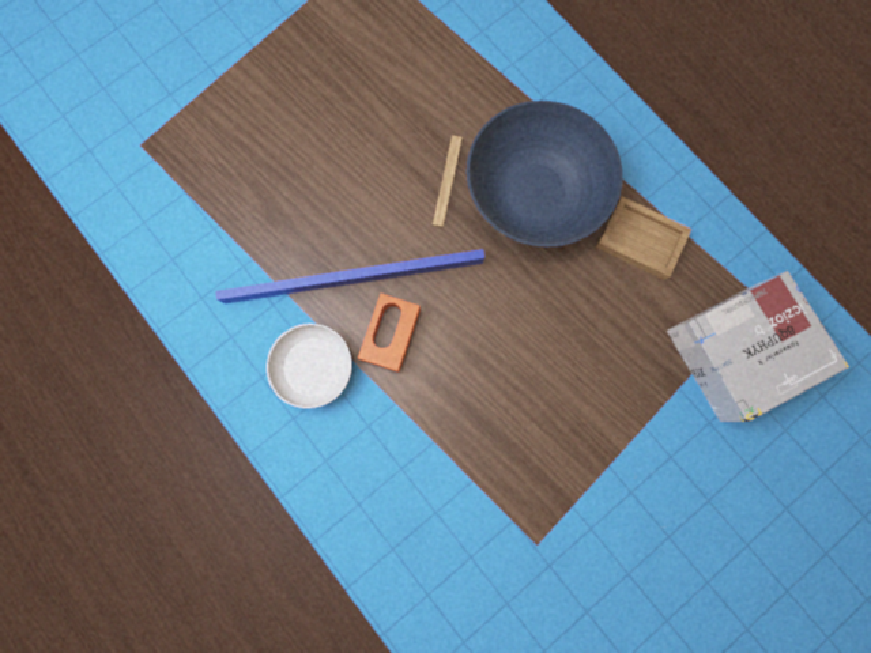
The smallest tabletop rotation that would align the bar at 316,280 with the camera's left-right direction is 9 degrees.
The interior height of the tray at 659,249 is 0.3 inches.
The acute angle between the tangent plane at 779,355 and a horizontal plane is 0 degrees.
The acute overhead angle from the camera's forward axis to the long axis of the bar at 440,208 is 12 degrees.
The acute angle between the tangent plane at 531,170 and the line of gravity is 89 degrees.
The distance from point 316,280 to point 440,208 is 6.3 inches.
